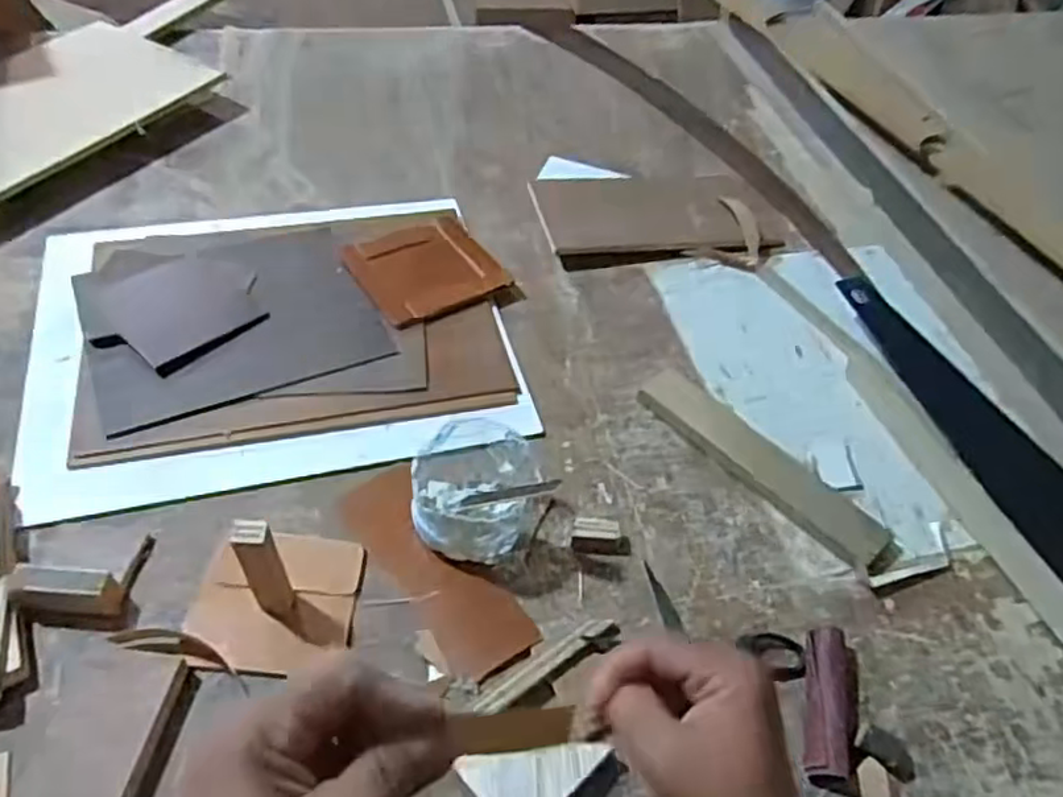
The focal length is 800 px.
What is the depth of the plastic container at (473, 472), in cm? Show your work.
Edge pixels: (480, 417), (480, 564)
Physical span ≈ 10.8 cm
Apparent span = 564 - 417 = 147 px
Distance from the camera = focal length * physical span / apparent span = 800 * 10.8 / 147 = 58.8 cm
